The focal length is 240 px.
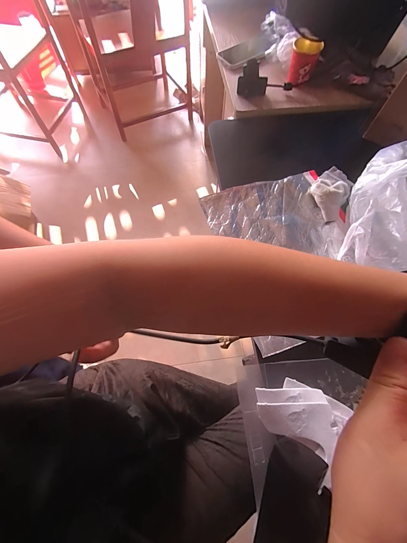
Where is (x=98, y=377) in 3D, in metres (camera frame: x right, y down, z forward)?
(-0.184, 0.186, 0.415)

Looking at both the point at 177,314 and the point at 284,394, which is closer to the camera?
the point at 177,314

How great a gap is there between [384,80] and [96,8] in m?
1.932

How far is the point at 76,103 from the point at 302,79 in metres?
1.665

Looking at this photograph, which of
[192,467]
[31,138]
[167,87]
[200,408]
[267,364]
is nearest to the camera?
[267,364]

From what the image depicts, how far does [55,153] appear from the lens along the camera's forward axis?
1.544m

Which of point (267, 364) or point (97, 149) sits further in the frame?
point (97, 149)

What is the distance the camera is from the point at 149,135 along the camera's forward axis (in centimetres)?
163.5

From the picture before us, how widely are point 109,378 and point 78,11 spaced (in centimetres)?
243.4

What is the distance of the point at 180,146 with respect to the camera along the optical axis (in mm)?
1580

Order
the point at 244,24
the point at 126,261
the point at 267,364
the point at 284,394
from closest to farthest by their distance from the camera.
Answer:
the point at 126,261 → the point at 284,394 → the point at 267,364 → the point at 244,24

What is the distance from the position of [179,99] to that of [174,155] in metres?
0.545

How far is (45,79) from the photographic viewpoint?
177.5 centimetres

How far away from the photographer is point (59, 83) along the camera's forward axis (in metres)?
1.809

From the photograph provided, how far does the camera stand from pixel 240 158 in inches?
34.44

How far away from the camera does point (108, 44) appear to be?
127.9 centimetres

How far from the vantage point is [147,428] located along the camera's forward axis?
36.0cm

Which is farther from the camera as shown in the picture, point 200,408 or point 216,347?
point 216,347

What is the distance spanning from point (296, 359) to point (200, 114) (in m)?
1.874

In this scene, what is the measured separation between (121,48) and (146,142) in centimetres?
47.8

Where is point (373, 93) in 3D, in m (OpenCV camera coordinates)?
(0.404, -0.425, 0.566)

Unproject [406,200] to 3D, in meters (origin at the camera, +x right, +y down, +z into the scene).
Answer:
(0.316, -0.111, 0.369)

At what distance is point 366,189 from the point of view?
38.7 cm
